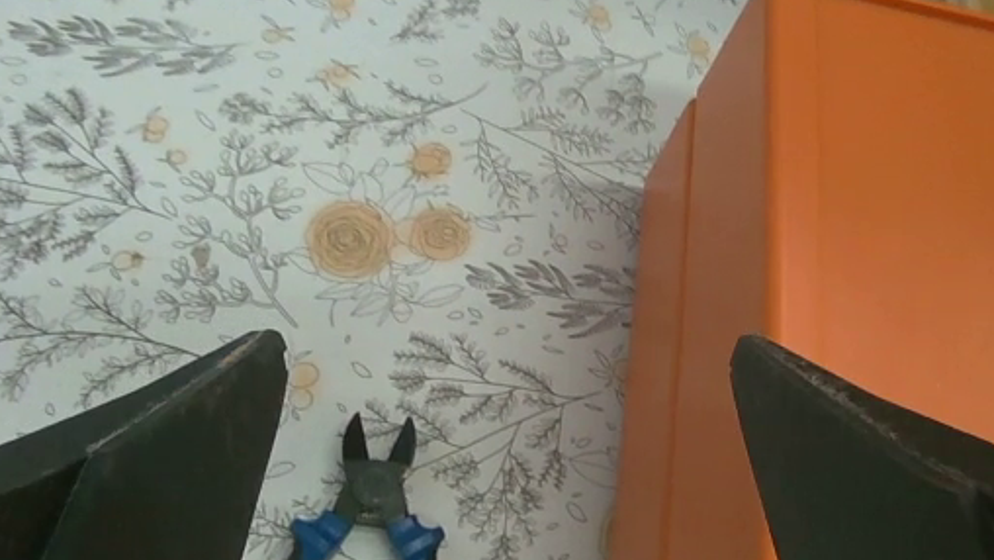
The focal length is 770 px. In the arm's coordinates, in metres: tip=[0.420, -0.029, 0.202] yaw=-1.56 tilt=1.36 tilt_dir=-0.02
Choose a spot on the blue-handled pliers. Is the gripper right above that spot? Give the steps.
Blue-handled pliers: at (370, 498)
Where the gripper would land: (441, 509)
Gap right in the picture ≈ -0.028 m
Gap up in the picture ≈ 0.000 m
Picture right, in the arm's axes = (cos(yaw), sin(yaw)) = (cos(-1.56), sin(-1.56)) = (0.011, -1.000)
Picture up, in the arm's axes = (-sin(yaw), cos(yaw)) = (1.000, 0.011)
Move = gap right * picture right + gap up * picture up = -0.028 * (0.011, -1.000) + 0.000 * (1.000, 0.011) = (0.000, 0.028) m
Target = tip + move = (0.420, -0.029) + (0.000, 0.028) = (0.420, -0.001) m
Distance to move = sqrt(0.000^2 + 0.028^2) = 0.028 m
Lined up (within 0.02 m)? 0.028 >= 0.02, so no
